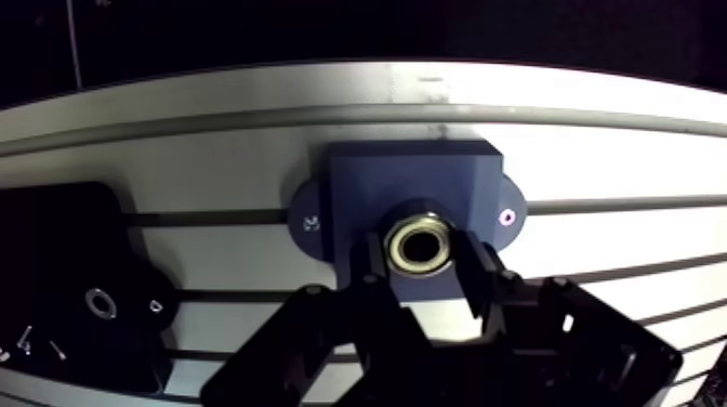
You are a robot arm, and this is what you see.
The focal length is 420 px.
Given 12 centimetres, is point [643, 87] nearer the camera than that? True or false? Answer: false
